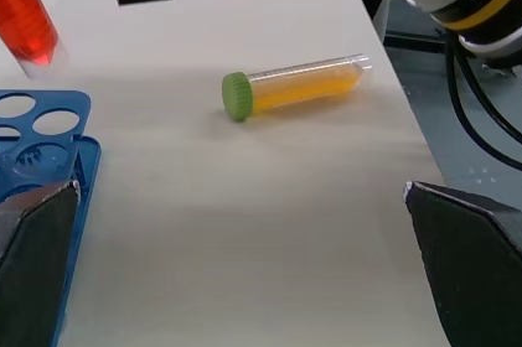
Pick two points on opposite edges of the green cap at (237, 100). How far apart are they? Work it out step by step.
Real span ~ 3.6 cm
Endpoints: (237, 72), (237, 120)
Apparent span = 120 - 72 = 48 px
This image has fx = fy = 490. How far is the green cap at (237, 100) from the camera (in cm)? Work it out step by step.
Distance = focal length * real span / apparent span = 490 * 3.6 / 48 = 36.8 cm
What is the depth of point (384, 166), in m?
0.327
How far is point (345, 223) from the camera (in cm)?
29.0
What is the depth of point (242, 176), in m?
0.326
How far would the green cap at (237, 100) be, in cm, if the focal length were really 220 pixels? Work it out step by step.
Distance = focal length * real span / apparent span = 220 * 3.6 / 48 = 16.5 cm
